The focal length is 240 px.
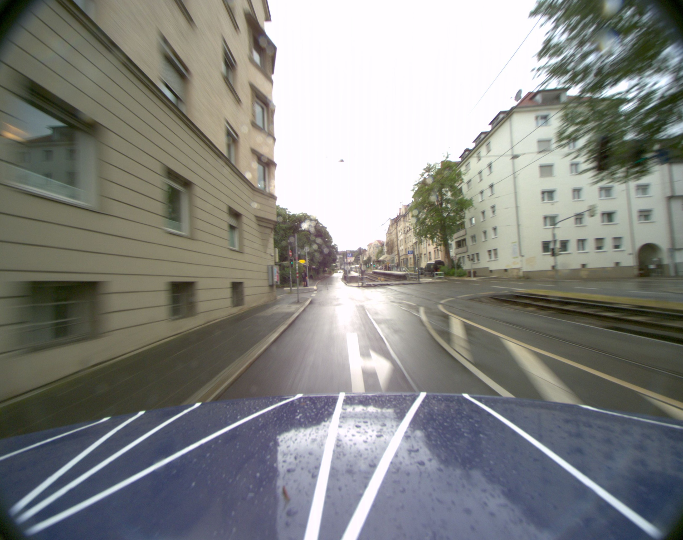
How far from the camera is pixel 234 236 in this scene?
9.62 metres

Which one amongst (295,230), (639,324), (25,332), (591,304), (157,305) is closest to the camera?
(25,332)

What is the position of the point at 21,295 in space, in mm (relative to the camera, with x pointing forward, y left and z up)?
(3382, 4527, -322)

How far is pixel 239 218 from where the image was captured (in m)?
9.66

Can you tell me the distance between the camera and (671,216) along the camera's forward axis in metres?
25.0

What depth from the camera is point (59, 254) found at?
3.50 meters

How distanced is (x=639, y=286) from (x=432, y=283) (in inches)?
1010

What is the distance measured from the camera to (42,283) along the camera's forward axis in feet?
10.8

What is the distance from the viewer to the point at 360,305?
11.2 metres

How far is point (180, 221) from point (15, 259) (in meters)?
3.61

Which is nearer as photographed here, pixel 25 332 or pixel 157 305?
pixel 25 332

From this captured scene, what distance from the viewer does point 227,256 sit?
8.29 m

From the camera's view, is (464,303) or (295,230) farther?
(295,230)

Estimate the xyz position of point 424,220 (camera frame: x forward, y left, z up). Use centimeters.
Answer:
(3331, -1133, 729)

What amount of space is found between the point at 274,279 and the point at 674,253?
40377mm

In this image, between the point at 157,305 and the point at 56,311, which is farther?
the point at 157,305

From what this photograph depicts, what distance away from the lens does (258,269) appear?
11.2 metres

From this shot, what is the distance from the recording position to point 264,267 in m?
11.9

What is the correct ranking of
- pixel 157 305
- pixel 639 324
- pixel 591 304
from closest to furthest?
pixel 157 305, pixel 639 324, pixel 591 304

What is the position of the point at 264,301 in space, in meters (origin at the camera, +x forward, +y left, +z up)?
(11.60, 3.80, -1.38)

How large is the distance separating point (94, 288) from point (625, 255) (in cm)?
3967

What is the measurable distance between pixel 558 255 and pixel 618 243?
6.47 meters

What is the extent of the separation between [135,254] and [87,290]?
3.65 ft
